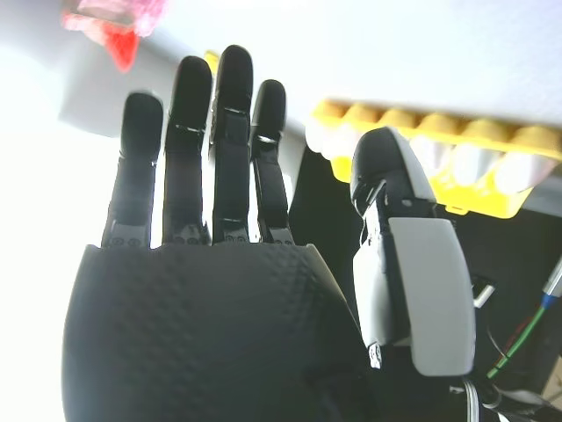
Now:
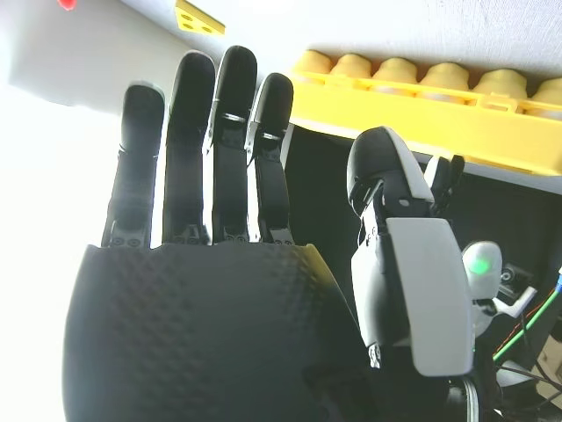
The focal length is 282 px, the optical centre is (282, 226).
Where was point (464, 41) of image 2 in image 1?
[453, 97]
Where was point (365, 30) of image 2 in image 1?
[370, 84]
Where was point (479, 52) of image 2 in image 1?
[466, 106]
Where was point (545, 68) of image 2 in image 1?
[523, 120]
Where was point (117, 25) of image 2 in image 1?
[151, 69]
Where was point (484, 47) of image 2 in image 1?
[470, 102]
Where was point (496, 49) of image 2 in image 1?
[480, 104]
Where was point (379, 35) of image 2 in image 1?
[382, 89]
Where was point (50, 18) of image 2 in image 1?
[97, 65]
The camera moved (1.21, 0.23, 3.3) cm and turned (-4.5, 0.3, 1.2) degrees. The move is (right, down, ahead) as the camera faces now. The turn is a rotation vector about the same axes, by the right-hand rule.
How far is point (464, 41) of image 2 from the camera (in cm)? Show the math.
Match in image 1: (453, 97)
Lens distortion: too large to triangulate
Estimated depth ≈ 20.1 cm
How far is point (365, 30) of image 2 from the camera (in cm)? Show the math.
Match in image 1: (370, 84)
Lens distortion: too large to triangulate
Estimated depth ≈ 22.9 cm
